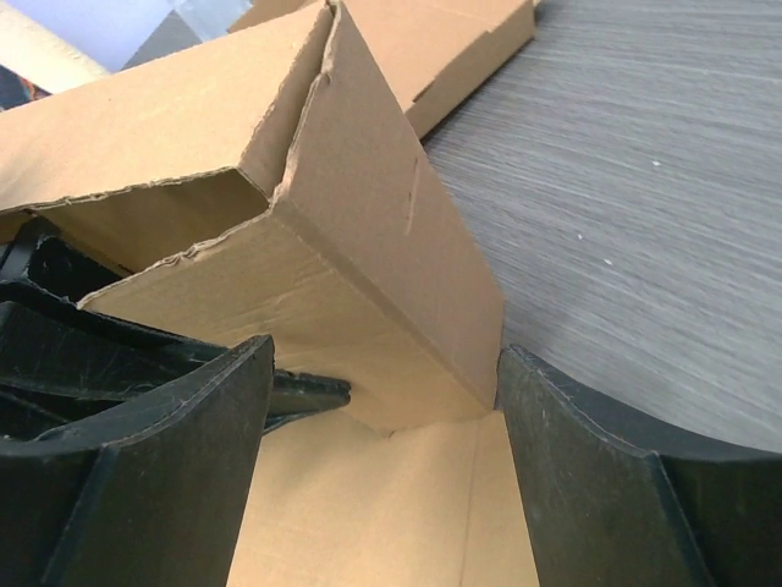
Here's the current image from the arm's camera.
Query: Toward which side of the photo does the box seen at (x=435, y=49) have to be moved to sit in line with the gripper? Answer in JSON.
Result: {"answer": "left"}
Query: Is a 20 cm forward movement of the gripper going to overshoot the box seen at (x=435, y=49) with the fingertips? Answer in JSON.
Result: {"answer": false}
